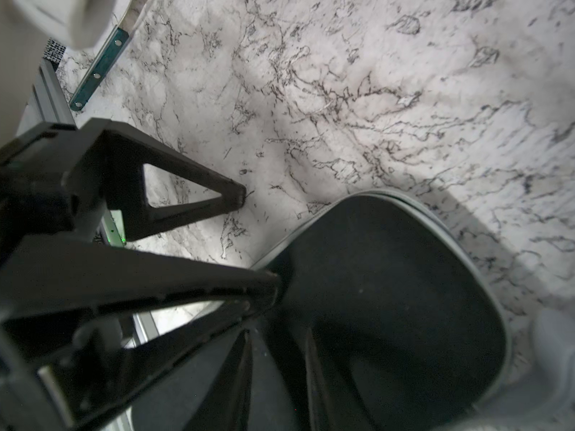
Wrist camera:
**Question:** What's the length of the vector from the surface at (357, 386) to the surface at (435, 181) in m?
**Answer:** 0.091 meters

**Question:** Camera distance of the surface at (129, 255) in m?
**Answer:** 0.076 meters

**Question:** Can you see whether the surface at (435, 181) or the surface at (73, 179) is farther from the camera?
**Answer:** The surface at (435, 181)

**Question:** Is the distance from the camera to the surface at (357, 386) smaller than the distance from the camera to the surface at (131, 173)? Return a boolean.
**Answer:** True

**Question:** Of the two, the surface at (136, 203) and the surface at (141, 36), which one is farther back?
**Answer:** The surface at (141, 36)

